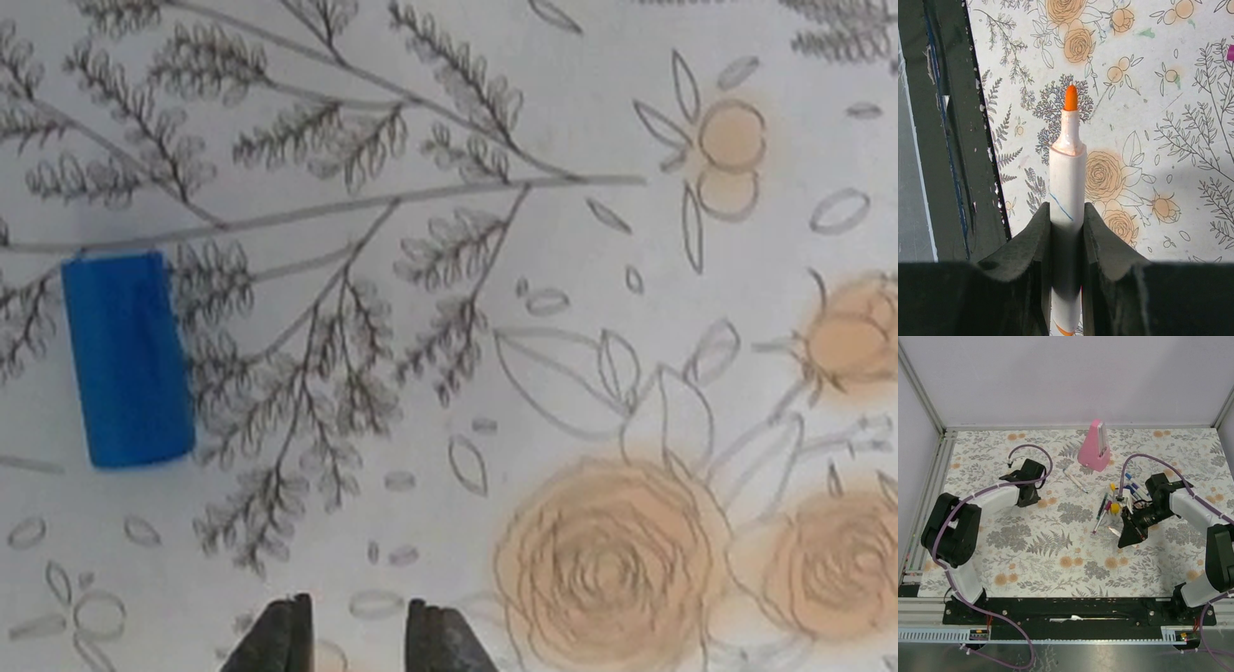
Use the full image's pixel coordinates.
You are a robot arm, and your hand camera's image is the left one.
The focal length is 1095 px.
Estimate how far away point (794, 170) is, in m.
0.170
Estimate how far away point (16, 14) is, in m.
0.157
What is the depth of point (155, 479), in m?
0.175
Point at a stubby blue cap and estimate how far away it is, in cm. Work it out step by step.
Pixel: (127, 355)
Edge pixels: (112, 251), (146, 464)
Span in pixels = √((146 - 112)² + (464 - 251)²) = 216 px
Physical span ≈ 3.1 cm
Depth = focal length · physical span / span in pixels = 1095 · 3.1 / 216 = 15.7 cm
